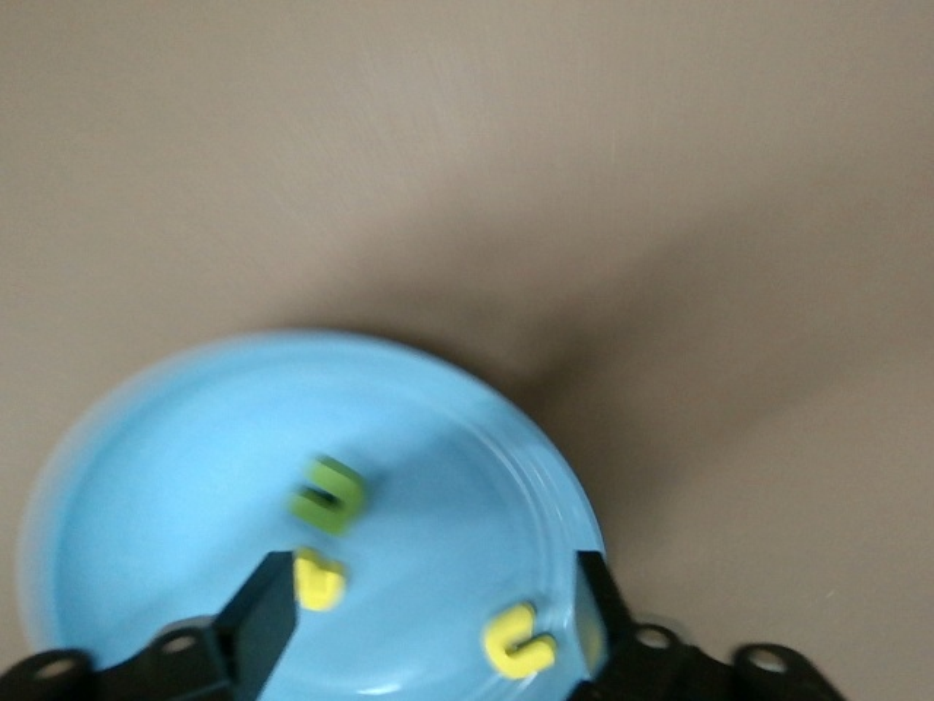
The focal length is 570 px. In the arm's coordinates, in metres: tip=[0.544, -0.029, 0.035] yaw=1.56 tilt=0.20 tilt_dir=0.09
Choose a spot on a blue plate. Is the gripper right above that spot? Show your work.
Blue plate: at (156, 507)
Going straight down, the gripper lands at: (440, 501)
Offset right in the picture ≈ -0.100 m
Offset up in the picture ≈ 0.001 m
Picture right, in the arm's axes = (cos(yaw), sin(yaw)) = (cos(1.56), sin(1.56)) = (0.011, 1.000)
Picture up, in the arm's axes = (-sin(yaw), cos(yaw)) = (-1.000, 0.011)
Move = offset right * picture right + offset up * picture up = -0.100 * (0.011, 1.000) + 0.001 * (-1.000, 0.011) = (-0.002, -0.100) m
New position = tip + move = (0.544, -0.029) + (-0.002, -0.100) = (0.542, -0.129) m
Length of the move = sqrt((-0.002)^2 + (-0.100)^2) = 0.100 m
Lined up (within 0.02 m)? 0.100 >= 0.02, so no
